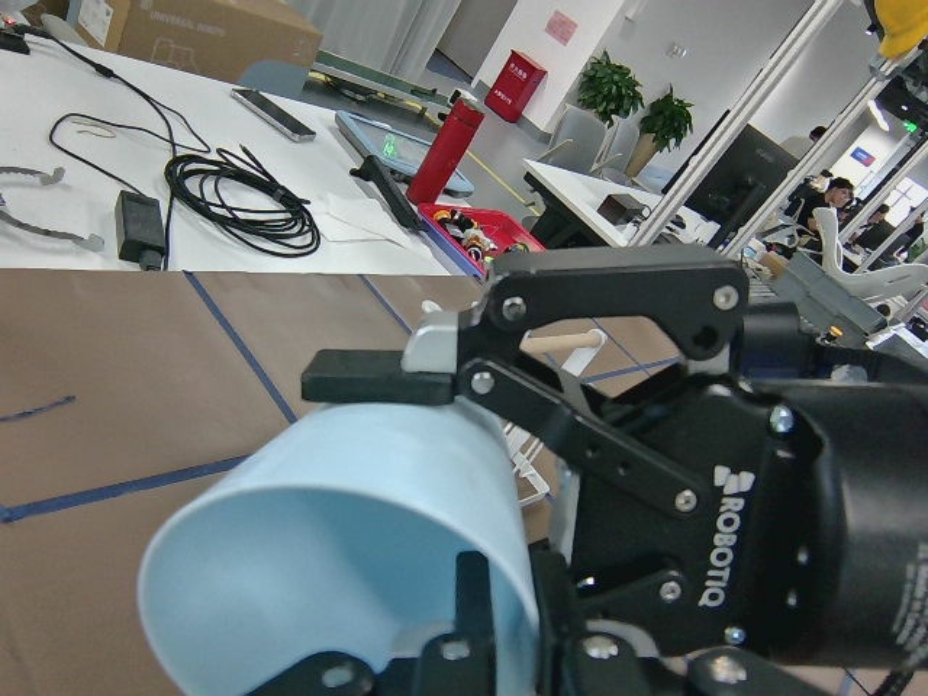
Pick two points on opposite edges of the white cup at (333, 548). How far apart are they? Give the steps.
Real span: about 8.1 cm
Edge pixels: (150, 548), (525, 548)
Span in pixels = 525 - 150 = 375 px
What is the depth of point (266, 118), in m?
1.286
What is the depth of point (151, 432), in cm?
51.4
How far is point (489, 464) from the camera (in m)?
0.163
